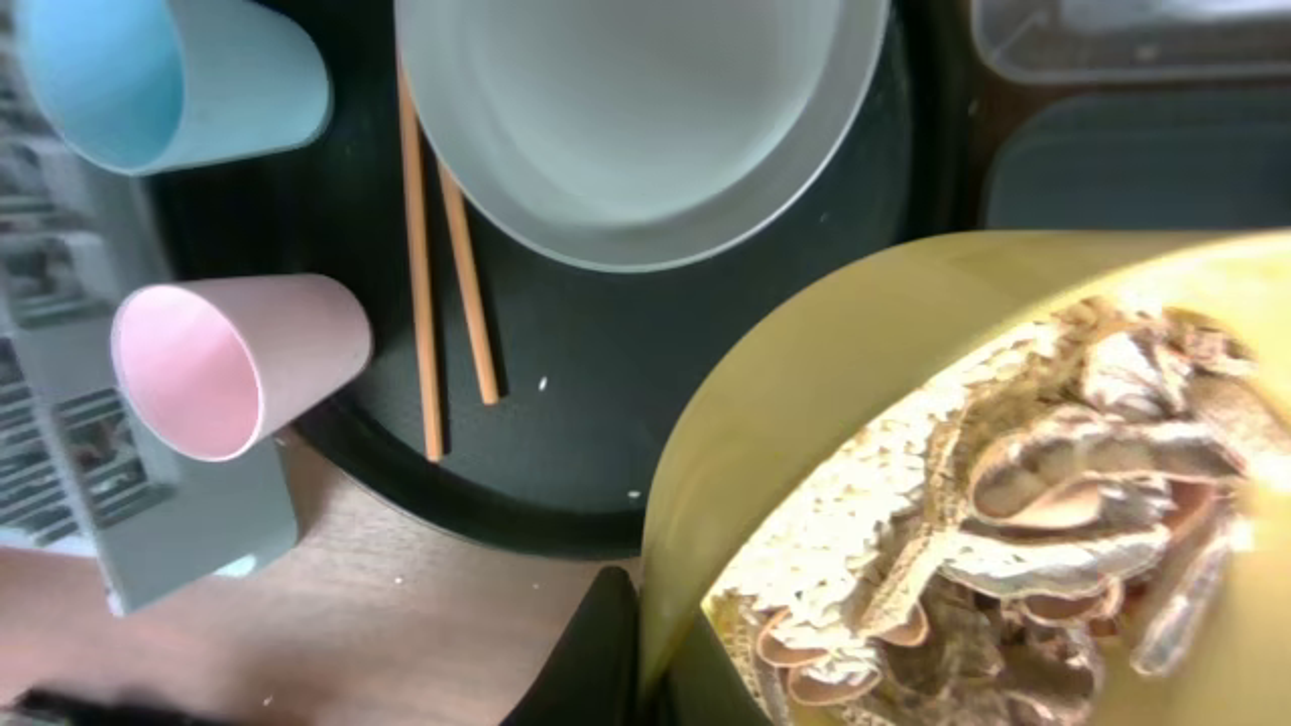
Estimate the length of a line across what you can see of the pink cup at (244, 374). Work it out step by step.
True size: about 6.9 cm
Endpoints: (235, 279), (251, 444)
Size in the image = sqrt((251 - 235)^2 + (444 - 279)^2) = 166 px
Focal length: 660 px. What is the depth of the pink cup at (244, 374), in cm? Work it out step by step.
Distance = focal length * true size / size in the image = 660 * 6.9 / 166 = 27.4 cm
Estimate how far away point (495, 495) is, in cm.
34.2
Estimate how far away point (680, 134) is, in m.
0.263
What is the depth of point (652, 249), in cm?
27.1
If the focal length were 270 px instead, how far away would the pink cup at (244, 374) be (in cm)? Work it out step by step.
Distance = focal length * true size / size in the image = 270 * 6.9 / 166 = 11.2 cm
